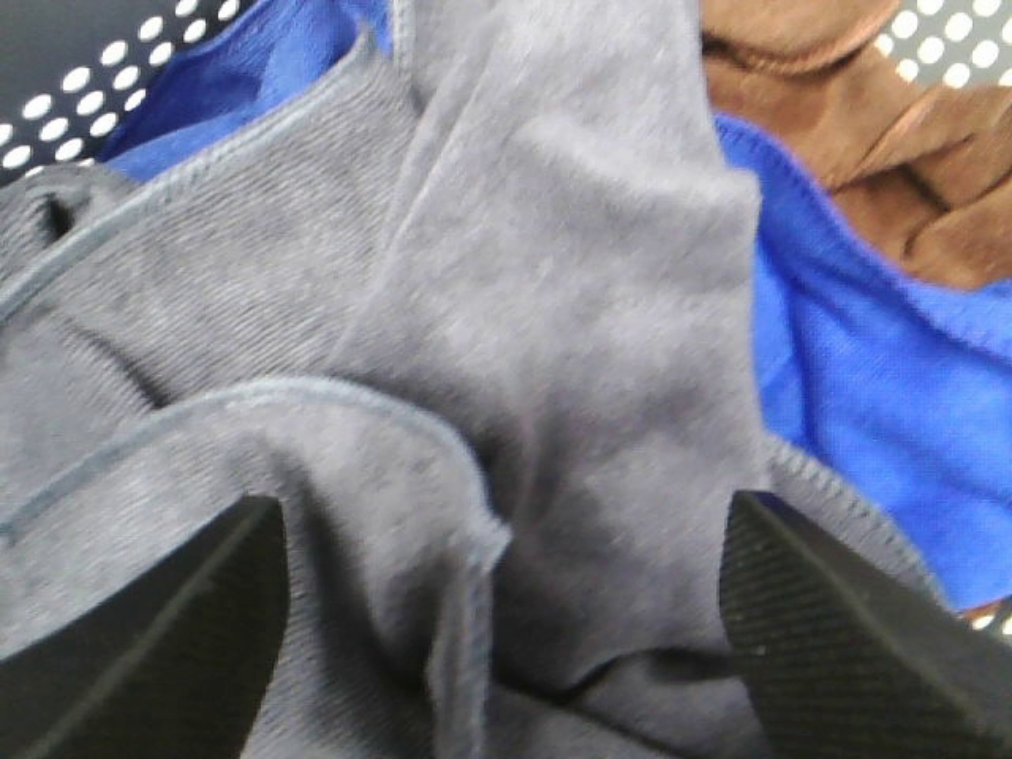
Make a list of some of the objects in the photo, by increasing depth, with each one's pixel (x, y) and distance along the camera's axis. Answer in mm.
- gray cloth: [535, 237], 170 mm
- blue cloth: [275, 49], 191 mm
- blue cloth: [900, 385], 202 mm
- perforated basket: [954, 43], 213 mm
- brown cloth: [922, 174], 229 mm

